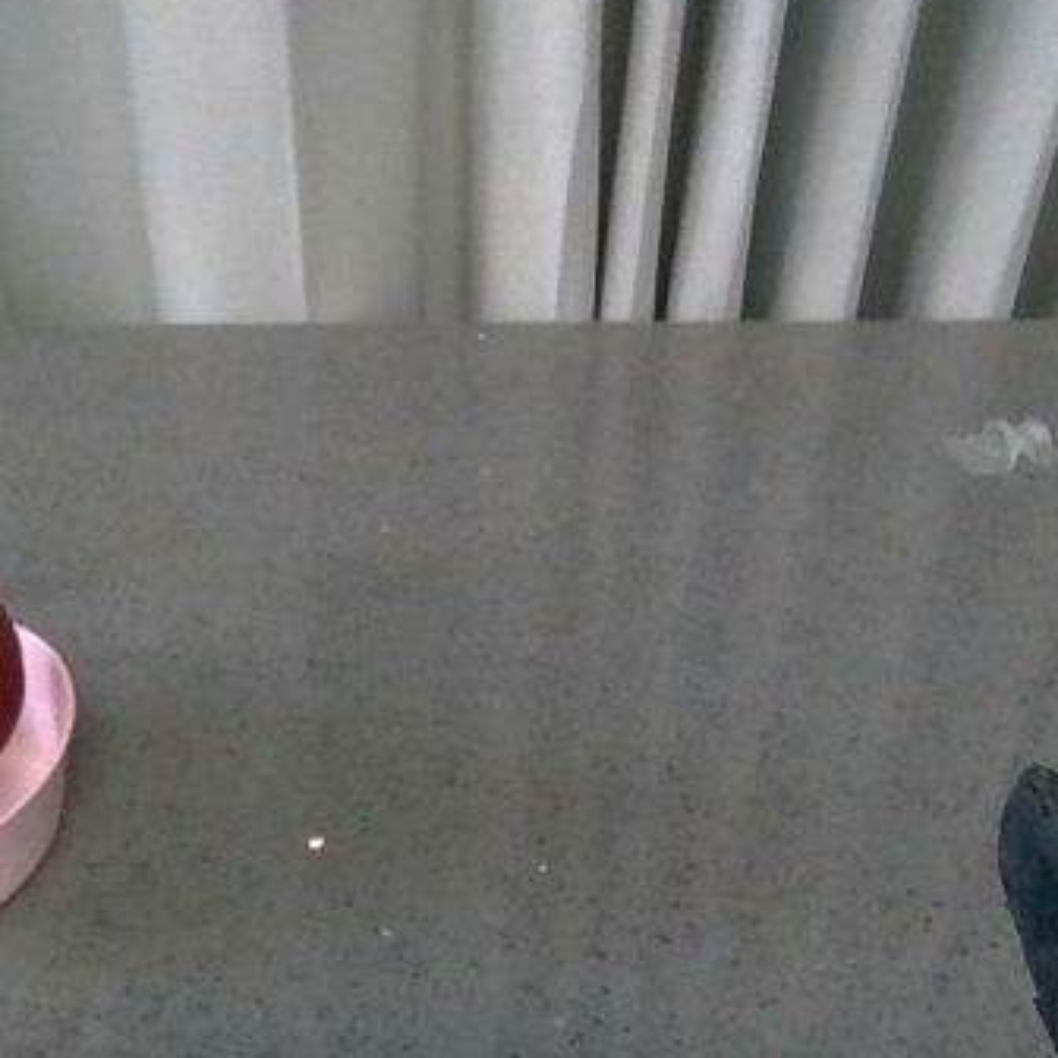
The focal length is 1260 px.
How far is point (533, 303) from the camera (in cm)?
70.5
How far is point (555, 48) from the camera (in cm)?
61.2
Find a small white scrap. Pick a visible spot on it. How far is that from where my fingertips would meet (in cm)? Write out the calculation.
Where the fingertips would meet: pixel (477, 803), depth ≈ 10.0 cm
Small white scrap: pixel (990, 451), depth ≈ 60.1 cm
Forward = object depth − fingertip depth = 60.1 − 10.0 = 50.1 cm
Right of the fingertips ≈ 28.6 cm
Down from the fingertips ≈ -5.6 cm
Total distance = √(forward² + right² + down²) = √(50.1² + 28.6² + (-5.6)²) = 58.0 cm
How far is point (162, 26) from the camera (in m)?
0.63
